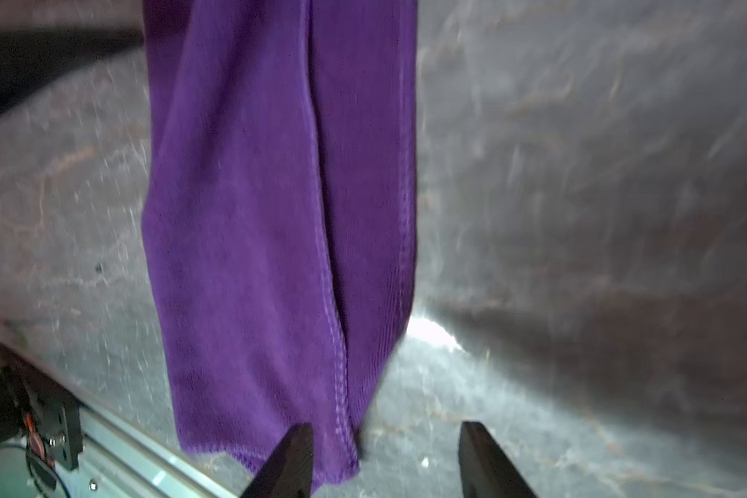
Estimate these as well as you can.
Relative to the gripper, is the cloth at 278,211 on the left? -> yes
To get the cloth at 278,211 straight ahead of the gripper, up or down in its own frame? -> You'd move up.
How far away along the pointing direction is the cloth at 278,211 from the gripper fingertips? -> 0.088 m along the approach axis.
